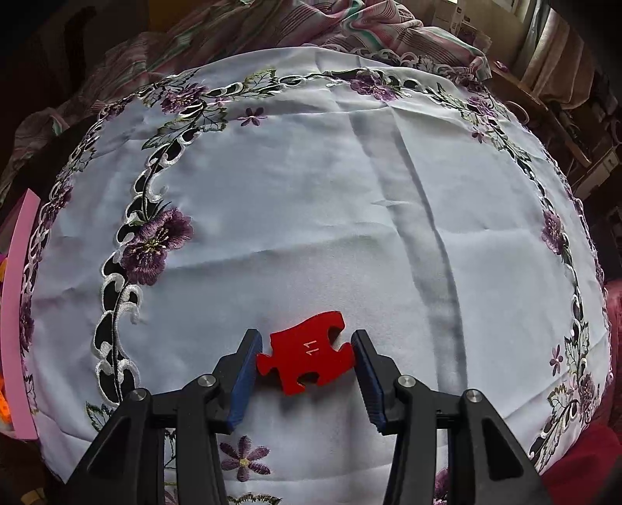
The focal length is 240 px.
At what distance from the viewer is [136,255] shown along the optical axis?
0.140 meters

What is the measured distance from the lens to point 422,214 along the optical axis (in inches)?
6.15

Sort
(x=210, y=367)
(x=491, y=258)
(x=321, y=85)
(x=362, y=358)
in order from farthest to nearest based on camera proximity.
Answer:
(x=321, y=85)
(x=491, y=258)
(x=210, y=367)
(x=362, y=358)

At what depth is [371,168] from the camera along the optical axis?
17.1cm

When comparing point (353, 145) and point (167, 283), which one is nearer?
point (167, 283)

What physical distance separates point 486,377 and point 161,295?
0.722 feet

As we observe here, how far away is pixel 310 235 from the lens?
149 millimetres

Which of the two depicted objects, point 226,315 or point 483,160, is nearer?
point 226,315

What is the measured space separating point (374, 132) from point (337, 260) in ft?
0.440

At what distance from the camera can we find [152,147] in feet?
0.591

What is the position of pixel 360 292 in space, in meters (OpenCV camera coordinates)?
(0.032, 0.012, 0.136)

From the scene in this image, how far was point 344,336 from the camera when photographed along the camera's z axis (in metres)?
0.127

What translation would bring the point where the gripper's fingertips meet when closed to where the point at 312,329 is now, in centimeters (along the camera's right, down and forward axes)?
(0.2, -0.9, -1.7)

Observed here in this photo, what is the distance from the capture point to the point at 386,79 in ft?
0.734

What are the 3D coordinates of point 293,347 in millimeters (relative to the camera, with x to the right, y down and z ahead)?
(-6, 35, 109)

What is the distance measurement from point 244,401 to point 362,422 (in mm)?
69

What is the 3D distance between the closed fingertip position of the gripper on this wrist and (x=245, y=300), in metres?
0.041

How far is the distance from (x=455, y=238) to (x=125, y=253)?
0.245 meters

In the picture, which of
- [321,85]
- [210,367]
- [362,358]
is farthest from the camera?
[321,85]

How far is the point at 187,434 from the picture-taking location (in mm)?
49

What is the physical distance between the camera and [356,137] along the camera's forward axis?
0.183 metres

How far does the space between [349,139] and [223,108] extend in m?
0.137

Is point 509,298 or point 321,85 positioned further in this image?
point 321,85

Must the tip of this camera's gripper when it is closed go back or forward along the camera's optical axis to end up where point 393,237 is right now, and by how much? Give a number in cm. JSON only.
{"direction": "forward", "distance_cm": 2.1}

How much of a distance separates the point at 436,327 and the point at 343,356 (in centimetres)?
6.7

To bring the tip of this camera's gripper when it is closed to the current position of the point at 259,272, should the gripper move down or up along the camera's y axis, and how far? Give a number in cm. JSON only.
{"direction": "up", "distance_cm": 3.6}

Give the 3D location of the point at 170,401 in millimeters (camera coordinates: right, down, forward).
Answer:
(-48, 46, 65)
